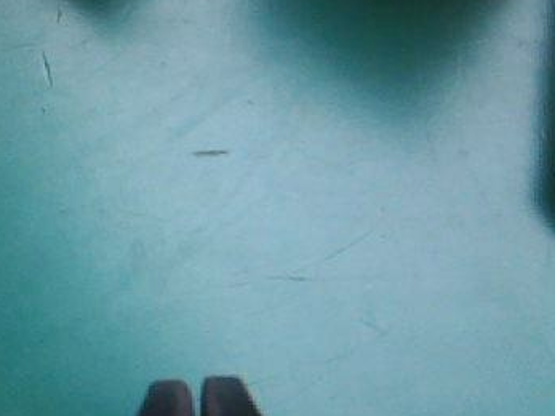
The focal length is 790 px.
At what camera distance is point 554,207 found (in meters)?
0.229

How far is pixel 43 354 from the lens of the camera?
7.97 inches

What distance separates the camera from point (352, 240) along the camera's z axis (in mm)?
220

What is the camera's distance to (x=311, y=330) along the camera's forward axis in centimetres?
21.3

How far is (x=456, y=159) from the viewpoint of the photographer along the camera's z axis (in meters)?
0.228

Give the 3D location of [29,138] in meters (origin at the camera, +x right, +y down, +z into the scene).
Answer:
(-0.069, -0.019, 0.215)

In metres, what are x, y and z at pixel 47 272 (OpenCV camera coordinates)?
(-0.062, 0.017, 0.207)

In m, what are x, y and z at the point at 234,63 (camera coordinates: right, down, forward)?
(-0.012, -0.041, 0.227)

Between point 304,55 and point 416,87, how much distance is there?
3.3 centimetres

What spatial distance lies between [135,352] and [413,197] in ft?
0.287

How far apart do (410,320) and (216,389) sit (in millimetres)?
115

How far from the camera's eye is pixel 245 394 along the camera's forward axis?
10.9 centimetres

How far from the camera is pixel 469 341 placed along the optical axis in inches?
8.55

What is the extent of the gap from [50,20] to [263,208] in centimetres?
8.2

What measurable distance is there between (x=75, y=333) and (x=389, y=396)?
3.32 inches

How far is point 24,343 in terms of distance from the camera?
0.664 ft

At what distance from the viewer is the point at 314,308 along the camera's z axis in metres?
0.214

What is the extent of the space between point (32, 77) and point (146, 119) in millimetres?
34
